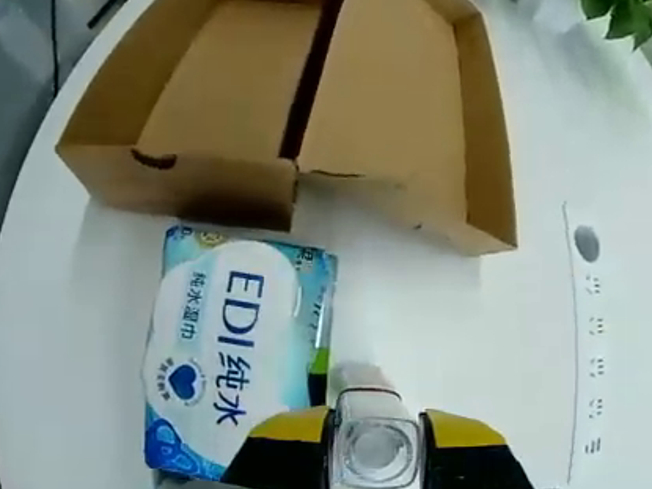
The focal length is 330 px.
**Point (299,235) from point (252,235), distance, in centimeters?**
3.4 centimeters

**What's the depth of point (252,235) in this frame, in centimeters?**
23.1 centimeters

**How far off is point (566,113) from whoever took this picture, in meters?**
0.323 meters

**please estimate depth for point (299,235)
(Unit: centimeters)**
23.5 centimeters

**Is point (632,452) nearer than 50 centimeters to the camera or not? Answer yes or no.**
Yes

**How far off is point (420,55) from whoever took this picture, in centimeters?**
24.8 centimeters

